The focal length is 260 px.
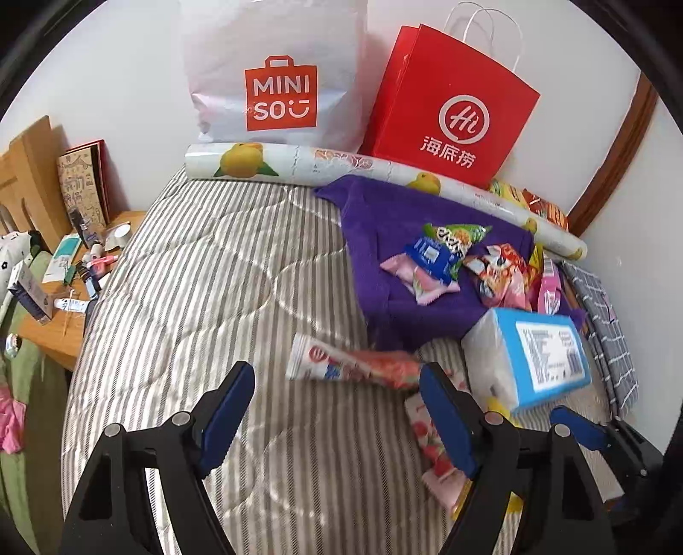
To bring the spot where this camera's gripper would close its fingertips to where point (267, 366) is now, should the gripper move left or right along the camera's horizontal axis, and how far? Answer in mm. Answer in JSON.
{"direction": "left", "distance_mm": 50}

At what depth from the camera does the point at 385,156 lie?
356 mm

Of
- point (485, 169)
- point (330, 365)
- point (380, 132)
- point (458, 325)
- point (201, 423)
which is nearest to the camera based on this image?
point (201, 423)

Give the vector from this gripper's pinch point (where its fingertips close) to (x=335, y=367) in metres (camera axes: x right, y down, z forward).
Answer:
(-0.001, 0.014, 0.047)

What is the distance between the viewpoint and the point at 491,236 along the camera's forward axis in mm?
357

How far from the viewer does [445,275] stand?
8.83 inches

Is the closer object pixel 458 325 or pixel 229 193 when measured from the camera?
pixel 458 325

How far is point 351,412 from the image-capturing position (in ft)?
0.582

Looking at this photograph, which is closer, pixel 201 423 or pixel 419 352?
pixel 201 423

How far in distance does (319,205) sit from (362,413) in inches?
9.65

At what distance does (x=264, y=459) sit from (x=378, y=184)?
322 mm

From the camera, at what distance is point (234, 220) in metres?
0.268

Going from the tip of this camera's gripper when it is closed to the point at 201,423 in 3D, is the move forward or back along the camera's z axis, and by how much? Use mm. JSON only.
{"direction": "back", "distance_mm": 63}

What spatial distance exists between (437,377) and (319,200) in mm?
282

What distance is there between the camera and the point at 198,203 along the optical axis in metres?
0.273

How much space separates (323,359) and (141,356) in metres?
0.145

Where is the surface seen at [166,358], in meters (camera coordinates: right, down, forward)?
(-0.130, 0.047, 0.166)

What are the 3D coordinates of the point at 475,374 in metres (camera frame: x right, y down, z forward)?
(0.125, 0.070, 0.206)

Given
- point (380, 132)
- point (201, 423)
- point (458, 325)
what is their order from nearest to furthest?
1. point (201, 423)
2. point (458, 325)
3. point (380, 132)

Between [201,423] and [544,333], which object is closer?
[201,423]

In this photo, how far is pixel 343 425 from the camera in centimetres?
17.0

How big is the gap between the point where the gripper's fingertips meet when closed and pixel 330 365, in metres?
0.048

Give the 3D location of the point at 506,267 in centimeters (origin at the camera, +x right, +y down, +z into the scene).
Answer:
(18.8, -3.3, 24.6)

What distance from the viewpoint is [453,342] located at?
234 millimetres

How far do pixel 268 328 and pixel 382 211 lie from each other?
21.2cm

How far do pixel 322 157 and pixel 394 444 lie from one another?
314mm

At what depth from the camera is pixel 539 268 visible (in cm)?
26.2
